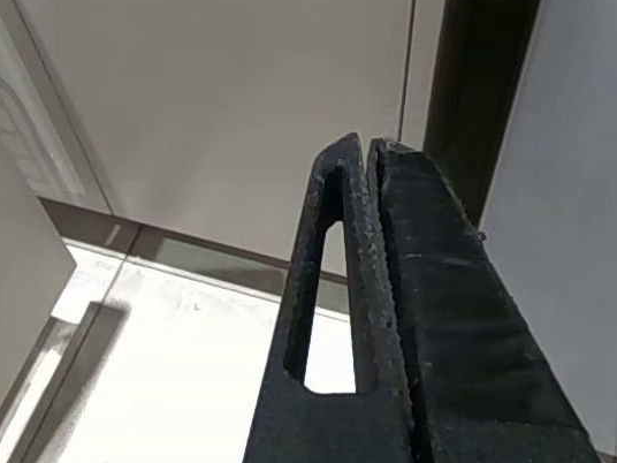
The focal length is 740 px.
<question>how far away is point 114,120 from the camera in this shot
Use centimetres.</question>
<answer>66.0cm</answer>
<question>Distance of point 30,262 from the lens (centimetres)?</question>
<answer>71.2cm</answer>
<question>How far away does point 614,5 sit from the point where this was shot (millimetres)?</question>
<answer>304mm</answer>
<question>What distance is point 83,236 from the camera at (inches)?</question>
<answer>36.1in</answer>
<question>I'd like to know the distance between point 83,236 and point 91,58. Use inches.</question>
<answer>14.6in</answer>
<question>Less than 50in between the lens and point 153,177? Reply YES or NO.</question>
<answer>YES</answer>
